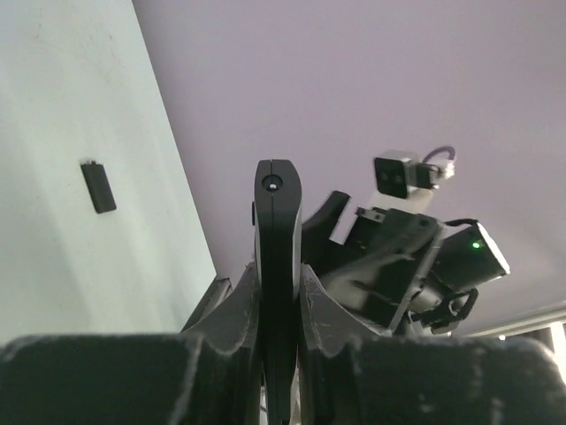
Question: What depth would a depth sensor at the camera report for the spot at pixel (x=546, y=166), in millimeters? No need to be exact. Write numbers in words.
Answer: eight hundred three millimetres

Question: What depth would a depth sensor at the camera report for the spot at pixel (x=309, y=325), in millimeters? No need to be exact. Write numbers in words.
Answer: eighty-six millimetres

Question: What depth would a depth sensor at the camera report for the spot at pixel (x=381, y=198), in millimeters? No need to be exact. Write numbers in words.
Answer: three hundred forty-eight millimetres

